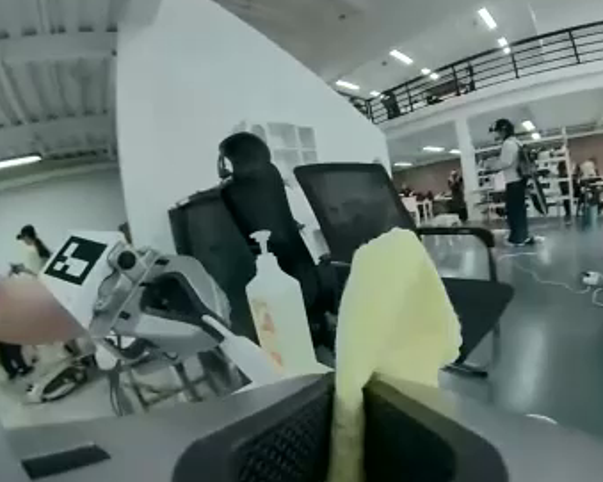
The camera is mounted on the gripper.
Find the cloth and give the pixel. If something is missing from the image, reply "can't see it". x=386, y=294
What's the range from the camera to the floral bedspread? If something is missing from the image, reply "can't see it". can't see it
